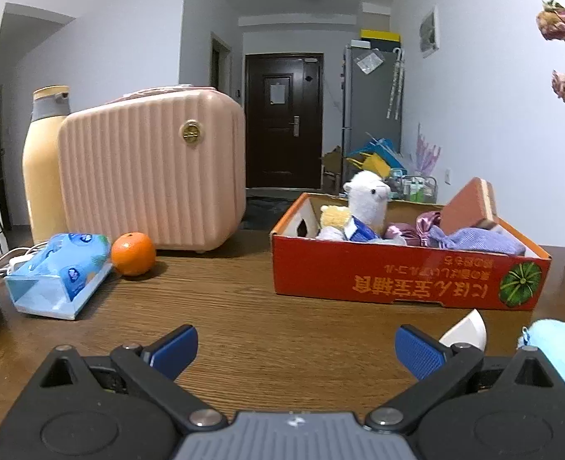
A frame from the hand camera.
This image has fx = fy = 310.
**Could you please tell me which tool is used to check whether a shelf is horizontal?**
A spirit level

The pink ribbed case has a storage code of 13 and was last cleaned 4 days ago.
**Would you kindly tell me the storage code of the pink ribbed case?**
13

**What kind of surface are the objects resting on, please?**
A dark brown wood-look tabletop

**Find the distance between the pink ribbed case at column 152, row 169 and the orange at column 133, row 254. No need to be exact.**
around 121 mm

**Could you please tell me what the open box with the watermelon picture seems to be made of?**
Cardboard

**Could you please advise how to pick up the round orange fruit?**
Grip it gently around its sides so that it isn't squashed or sent rolling.

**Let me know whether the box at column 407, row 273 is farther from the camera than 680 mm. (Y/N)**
N

